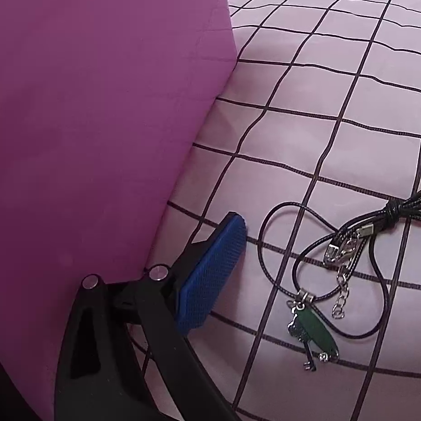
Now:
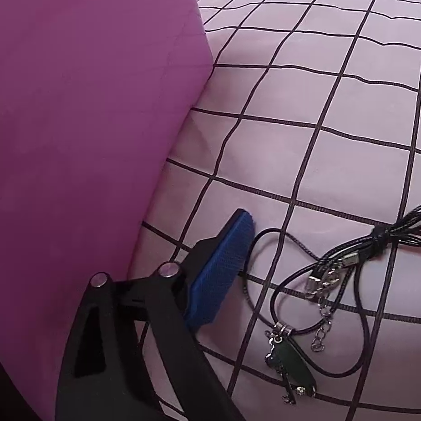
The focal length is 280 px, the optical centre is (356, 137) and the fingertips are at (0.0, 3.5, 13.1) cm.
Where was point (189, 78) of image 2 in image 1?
[214, 71]
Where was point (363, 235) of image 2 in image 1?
[378, 209]
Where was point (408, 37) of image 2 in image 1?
[418, 44]
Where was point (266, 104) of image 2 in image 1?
[289, 98]
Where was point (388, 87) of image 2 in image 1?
[401, 89]
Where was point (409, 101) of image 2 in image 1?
[420, 100]
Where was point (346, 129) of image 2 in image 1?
[364, 121]
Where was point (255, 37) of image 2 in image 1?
[276, 36]
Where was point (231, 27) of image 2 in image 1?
[252, 26]
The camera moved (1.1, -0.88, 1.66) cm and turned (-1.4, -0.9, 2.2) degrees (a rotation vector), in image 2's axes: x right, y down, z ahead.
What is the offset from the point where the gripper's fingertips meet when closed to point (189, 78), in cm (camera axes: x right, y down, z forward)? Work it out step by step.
In image 1: (214, 71)
Lens distortion: too large to triangulate
Depth by eye ≈ 13.9 cm
Right of the camera ≈ -9.7 cm
Down from the camera ≈ -3.4 cm
Offset = (right, down, depth) - fingertips = (-9.7, -3.4, 13.9) - (0.0, 3.5, 13.1) = (-9.7, -6.9, 0.8) cm
Would closing now pinch that exact spot? no
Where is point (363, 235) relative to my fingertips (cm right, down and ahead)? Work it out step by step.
In image 1: (378, 209)
Lens distortion: too large to triangulate
Depth by eye ≈ 10.6 cm
Right of the camera ≈ 0.3 cm
Down from the camera ≈ 3.9 cm
Offset = (right, down, depth) - fingertips = (0.3, 3.9, 10.6) - (0.0, 3.5, 13.1) = (0.3, 0.4, -2.5) cm
Would closing now pinch that exact spot? yes
